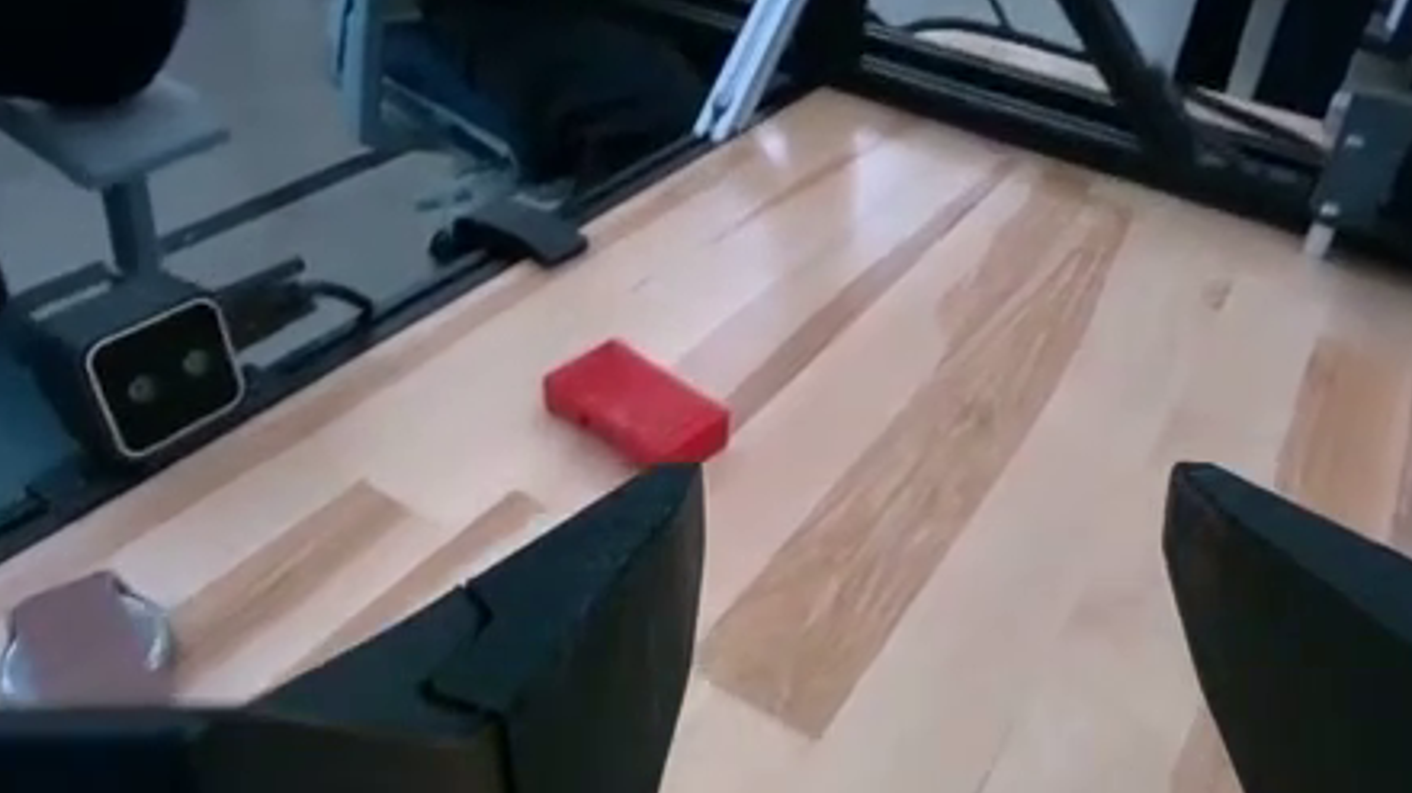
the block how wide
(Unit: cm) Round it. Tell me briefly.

roughly 4cm

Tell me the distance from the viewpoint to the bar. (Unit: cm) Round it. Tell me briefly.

27cm.

